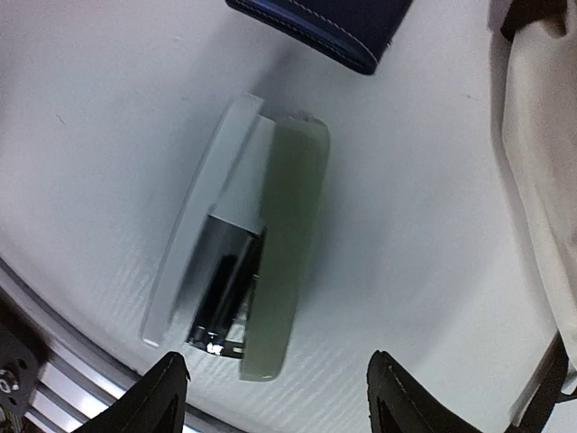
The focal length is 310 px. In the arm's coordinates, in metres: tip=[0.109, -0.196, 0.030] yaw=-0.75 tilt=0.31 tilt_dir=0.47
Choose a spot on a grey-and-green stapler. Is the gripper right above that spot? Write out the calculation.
Grey-and-green stapler: pixel (262, 261)
Spot straight below the gripper: (278, 346)
Offset right in the image: about -0.005 m
Offset up in the image: about 0.033 m
Image right, in the arm's axes = (cos(yaw), sin(yaw)) = (cos(-0.75), sin(-0.75)) = (0.732, -0.682)
Image up, in the arm's axes = (-sin(yaw), cos(yaw)) = (0.682, 0.732)
Move = offset right * image right + offset up * image up = -0.005 * (0.732, -0.682) + 0.033 * (0.682, 0.732) = (0.019, 0.028) m
Target = tip + move = (0.109, -0.196) + (0.019, 0.028) = (0.128, -0.168) m
Length of the move = sqrt(0.019^2 + 0.028^2) = 0.034 m
Lined up (within 0.02 m)? 0.034 >= 0.02, so no
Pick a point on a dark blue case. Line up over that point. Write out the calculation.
Dark blue case: pixel (333, 22)
Spot straight below the gripper: (278, 346)
Offset right in the image: about 0.023 m
Offset up in the image: about 0.122 m
Image right, in the arm's axes = (cos(yaw), sin(yaw)) = (cos(-0.75), sin(-0.75)) = (0.732, -0.682)
Image up, in the arm's axes = (-sin(yaw), cos(yaw)) = (0.682, 0.732)
Move = offset right * image right + offset up * image up = 0.023 * (0.732, -0.682) + 0.122 * (0.682, 0.732) = (0.100, 0.074) m
Target = tip + move = (0.109, -0.196) + (0.100, 0.074) = (0.209, -0.122) m
Length of the move = sqrt(0.100^2 + 0.074^2) = 0.124 m
Already lined up (within 0.02 m)? 0.124 >= 0.02, so no
